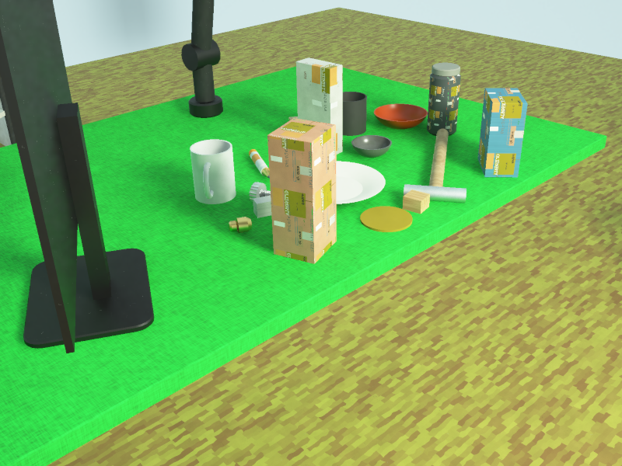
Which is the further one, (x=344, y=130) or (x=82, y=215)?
(x=344, y=130)

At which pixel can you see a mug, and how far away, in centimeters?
[213,171], 125.0 centimeters

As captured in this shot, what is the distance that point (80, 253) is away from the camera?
113.4 cm

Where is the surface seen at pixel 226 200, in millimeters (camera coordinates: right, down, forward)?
(-154, -59, 1287)

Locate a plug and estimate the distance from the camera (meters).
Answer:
[240,224], 1.168 meters

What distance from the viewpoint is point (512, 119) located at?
130.0 cm

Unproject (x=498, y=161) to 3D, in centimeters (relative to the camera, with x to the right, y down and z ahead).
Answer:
(35.7, -13.7, 134.1)

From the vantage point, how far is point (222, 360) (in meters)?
0.922

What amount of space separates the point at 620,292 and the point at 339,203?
1778 millimetres

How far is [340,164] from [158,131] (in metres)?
0.478

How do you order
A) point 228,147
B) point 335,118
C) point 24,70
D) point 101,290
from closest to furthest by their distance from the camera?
1. point 24,70
2. point 101,290
3. point 228,147
4. point 335,118

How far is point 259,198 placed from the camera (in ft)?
4.053

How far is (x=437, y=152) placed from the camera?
4.624 feet

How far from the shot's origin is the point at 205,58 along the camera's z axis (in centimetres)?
163.0

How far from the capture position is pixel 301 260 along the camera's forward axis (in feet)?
3.603

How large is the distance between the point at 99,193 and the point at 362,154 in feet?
1.721

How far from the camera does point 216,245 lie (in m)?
1.147

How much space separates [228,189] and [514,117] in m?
0.541

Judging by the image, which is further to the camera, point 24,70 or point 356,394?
point 356,394
